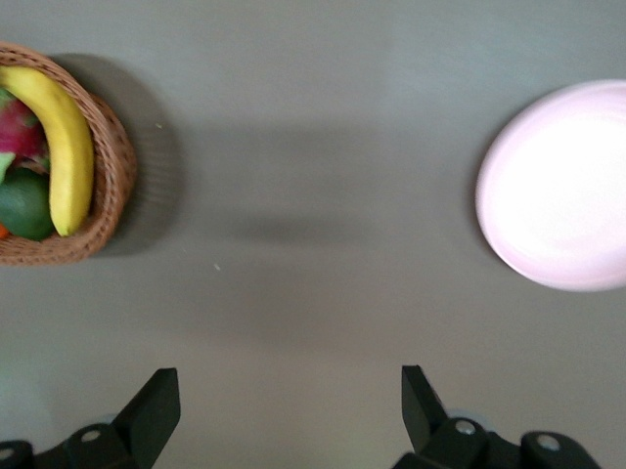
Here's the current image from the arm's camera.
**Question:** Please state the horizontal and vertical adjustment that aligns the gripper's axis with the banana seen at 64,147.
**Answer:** Left: 0.260 m; up: 0.128 m.

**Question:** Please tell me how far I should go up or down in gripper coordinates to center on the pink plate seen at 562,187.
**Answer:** Up: 0.084 m.

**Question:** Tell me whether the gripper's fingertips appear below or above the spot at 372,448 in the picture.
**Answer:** Above.

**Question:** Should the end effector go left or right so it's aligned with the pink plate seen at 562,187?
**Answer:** Right.

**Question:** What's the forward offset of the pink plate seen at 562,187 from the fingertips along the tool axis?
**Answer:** 0.213 m.

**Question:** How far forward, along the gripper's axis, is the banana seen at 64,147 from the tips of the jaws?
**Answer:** 0.263 m.

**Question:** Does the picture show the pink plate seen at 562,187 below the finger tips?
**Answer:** No.

